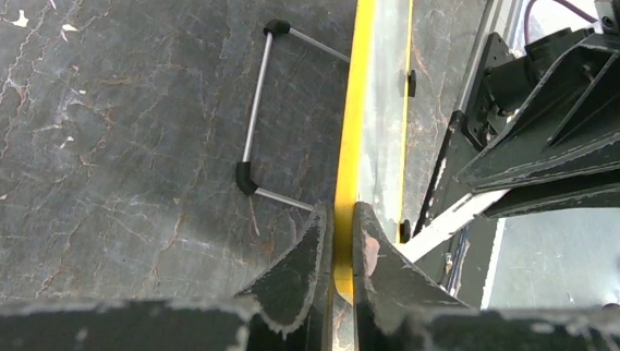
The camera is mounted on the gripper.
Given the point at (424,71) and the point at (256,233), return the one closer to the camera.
The point at (256,233)
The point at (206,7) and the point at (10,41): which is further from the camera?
The point at (206,7)
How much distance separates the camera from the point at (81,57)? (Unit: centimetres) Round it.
About 31 cm
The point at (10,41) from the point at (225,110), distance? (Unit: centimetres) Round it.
About 14 cm
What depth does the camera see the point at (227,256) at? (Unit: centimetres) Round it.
About 34 cm
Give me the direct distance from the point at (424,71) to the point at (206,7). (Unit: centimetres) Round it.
About 27 cm
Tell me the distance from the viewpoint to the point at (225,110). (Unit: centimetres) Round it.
About 36 cm
